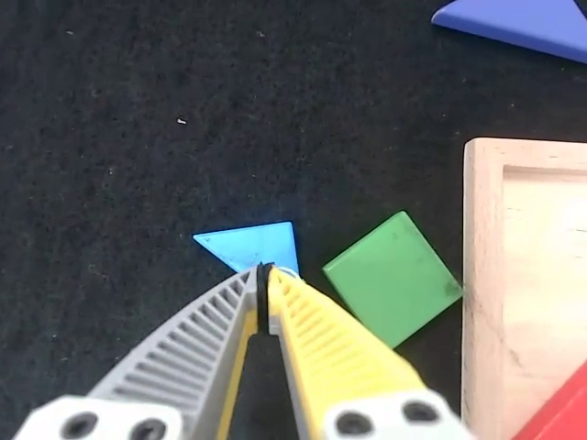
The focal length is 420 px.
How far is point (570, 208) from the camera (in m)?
0.15
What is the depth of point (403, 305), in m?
0.14
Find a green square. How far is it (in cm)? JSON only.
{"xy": [393, 277], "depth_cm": 14.1}
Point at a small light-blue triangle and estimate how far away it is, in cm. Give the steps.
Pixel: (249, 246)
Edge pixels: (215, 257), (295, 246)
Size in pixels = sqrt((295 - 215)**2 + (257 - 246)**2) = 81 px
True size ~ 2.8 cm
Distance = focal length * true size / size in pixels = 420 * 2.8 / 81 = 14.5 cm
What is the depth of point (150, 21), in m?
0.16
